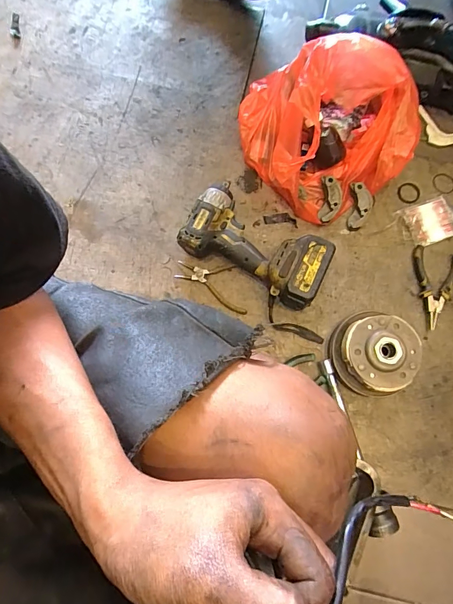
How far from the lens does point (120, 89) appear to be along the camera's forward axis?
0.775 meters

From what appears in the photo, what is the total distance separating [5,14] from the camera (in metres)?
0.818

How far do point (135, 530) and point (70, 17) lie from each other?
1.012 metres

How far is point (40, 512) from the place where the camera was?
356 mm

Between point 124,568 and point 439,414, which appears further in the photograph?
point 439,414

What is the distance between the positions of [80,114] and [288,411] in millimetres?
760

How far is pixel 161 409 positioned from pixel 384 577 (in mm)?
599

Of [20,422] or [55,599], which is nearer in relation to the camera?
[20,422]

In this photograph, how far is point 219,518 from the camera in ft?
0.574

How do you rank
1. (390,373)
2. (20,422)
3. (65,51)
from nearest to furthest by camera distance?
(20,422) → (390,373) → (65,51)

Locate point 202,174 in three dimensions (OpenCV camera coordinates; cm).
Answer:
(-4.9, -25.5, 74.7)

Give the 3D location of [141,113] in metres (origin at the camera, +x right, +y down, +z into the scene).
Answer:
(-0.173, -0.386, 0.766)

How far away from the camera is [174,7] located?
819 mm

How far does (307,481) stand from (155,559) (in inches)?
4.03

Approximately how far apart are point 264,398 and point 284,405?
1.4 cm

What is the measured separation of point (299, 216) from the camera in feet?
2.341

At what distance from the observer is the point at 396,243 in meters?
0.718

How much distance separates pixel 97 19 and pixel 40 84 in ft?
0.631

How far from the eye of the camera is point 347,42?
2.155 ft

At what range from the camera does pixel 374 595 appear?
0.598m

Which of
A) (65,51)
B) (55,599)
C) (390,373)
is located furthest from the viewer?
(65,51)

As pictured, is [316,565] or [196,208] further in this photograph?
[196,208]

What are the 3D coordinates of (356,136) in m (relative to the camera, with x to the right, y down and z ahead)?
(0.251, -0.319, 0.723)
